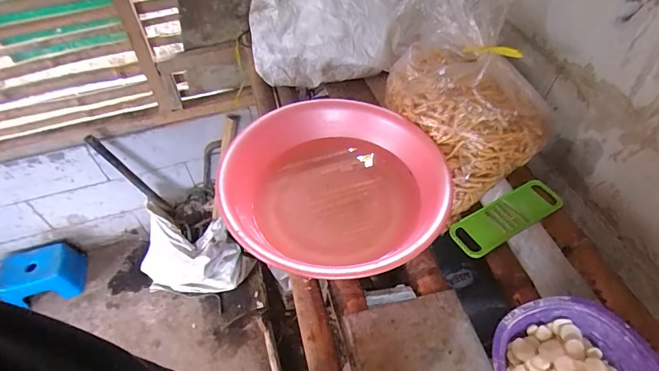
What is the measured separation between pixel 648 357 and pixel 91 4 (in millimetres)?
1642

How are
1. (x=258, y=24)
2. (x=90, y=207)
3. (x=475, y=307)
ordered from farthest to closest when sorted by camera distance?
(x=90, y=207) → (x=475, y=307) → (x=258, y=24)

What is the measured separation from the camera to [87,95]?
1.39 metres

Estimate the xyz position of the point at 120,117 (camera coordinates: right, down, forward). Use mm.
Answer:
(-758, -247, 1400)

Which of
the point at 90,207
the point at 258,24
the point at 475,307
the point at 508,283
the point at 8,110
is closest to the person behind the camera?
the point at 508,283

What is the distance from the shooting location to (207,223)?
5.230 feet

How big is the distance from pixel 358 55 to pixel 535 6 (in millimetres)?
407

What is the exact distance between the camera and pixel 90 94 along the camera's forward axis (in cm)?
138.0

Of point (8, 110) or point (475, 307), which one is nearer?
point (475, 307)

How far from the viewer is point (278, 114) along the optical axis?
80.1cm

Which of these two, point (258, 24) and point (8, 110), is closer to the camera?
point (258, 24)

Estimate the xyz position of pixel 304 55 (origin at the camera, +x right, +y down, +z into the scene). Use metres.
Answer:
(-0.064, -0.336, 0.993)

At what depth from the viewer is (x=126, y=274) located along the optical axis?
1.70 m

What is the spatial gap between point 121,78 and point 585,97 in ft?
4.55

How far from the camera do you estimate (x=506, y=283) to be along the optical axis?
0.71 m

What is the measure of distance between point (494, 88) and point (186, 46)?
1.01 metres

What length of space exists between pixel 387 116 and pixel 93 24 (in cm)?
110.1

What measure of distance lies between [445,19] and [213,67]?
85.8cm

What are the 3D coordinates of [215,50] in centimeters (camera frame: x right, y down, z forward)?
(-38.8, -46.0, 131.3)

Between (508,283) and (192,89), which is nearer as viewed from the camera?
(508,283)

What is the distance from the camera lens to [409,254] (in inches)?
23.27

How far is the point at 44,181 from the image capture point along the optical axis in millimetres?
1421

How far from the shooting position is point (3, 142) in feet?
4.31
